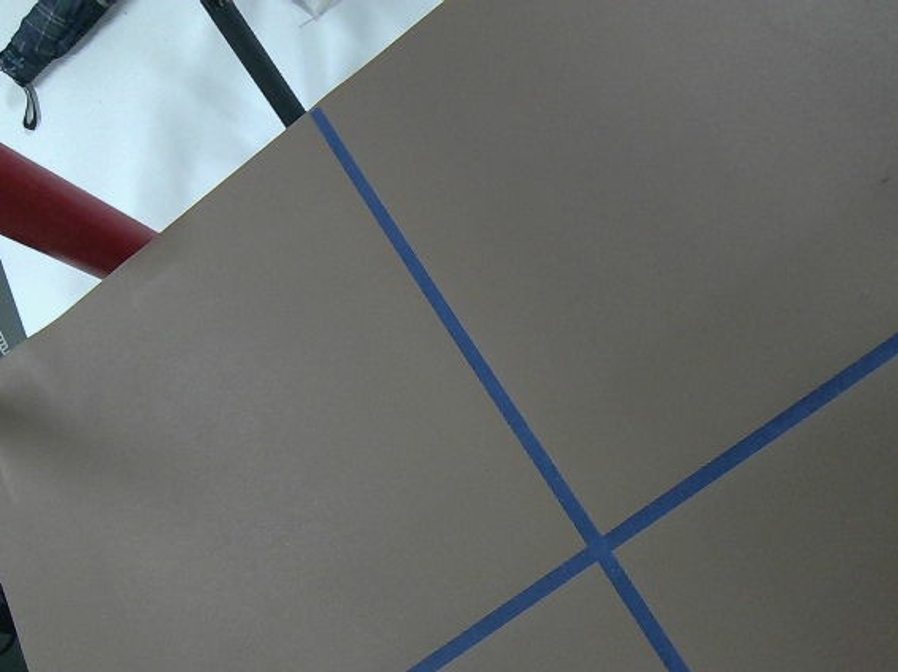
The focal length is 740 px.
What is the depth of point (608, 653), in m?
0.413
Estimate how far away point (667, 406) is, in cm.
43.4
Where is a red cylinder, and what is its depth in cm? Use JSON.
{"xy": [48, 213], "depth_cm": 56.4}
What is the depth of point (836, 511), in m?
0.394
